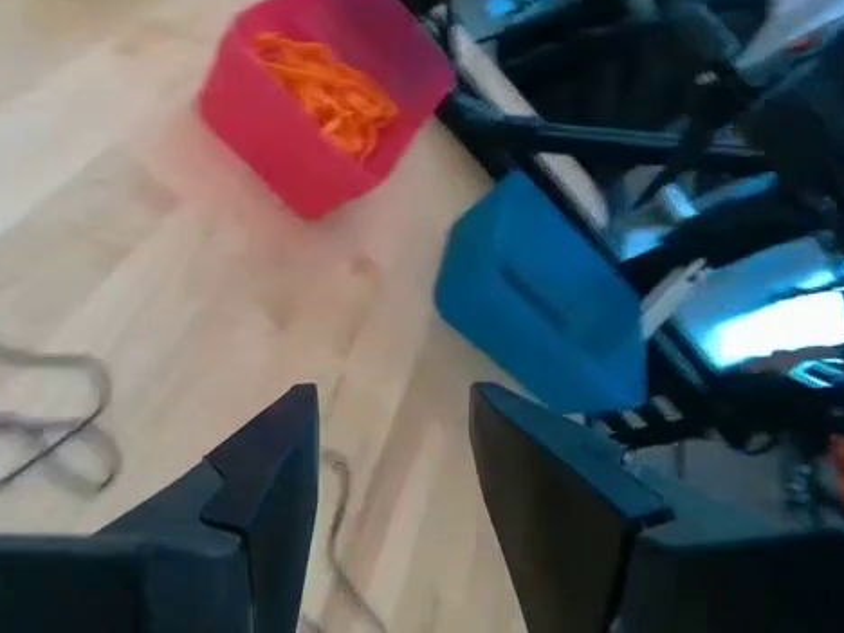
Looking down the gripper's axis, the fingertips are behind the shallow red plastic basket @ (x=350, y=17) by 0.409 m.
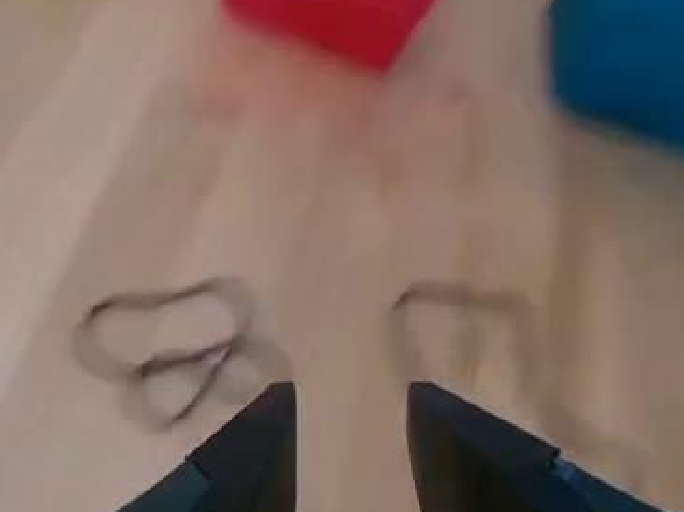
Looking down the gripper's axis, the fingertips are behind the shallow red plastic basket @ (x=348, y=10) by 0.271 m.
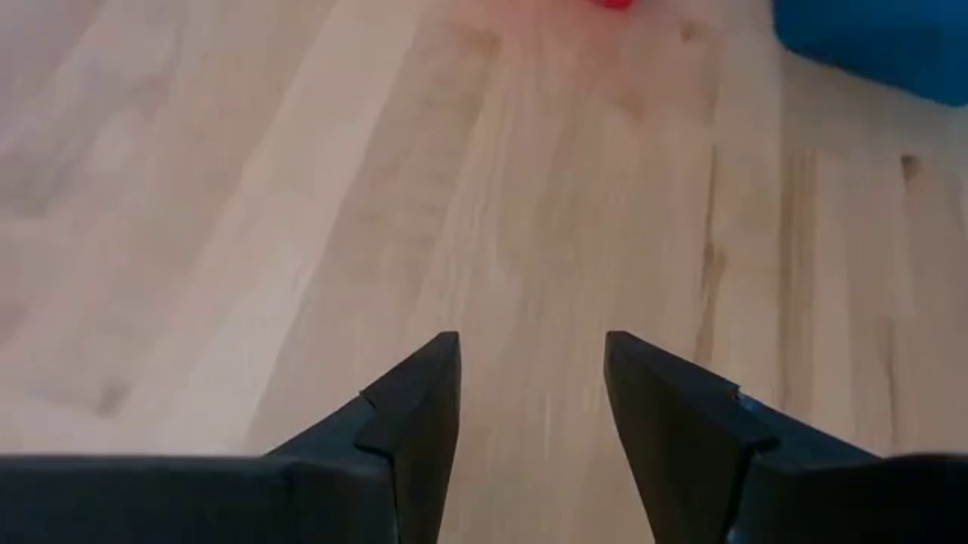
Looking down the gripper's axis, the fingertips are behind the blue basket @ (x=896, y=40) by 0.256 m.
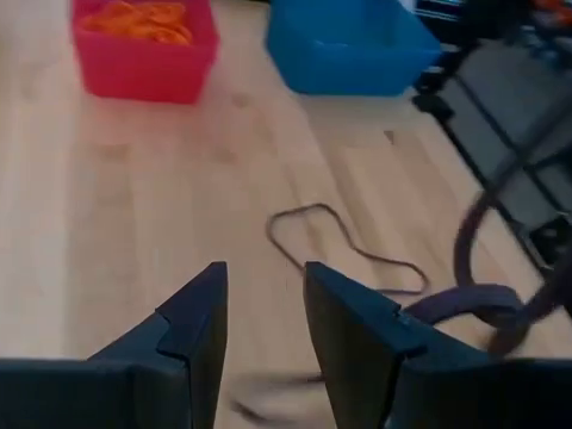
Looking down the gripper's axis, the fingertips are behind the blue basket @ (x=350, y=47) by 0.336 m.
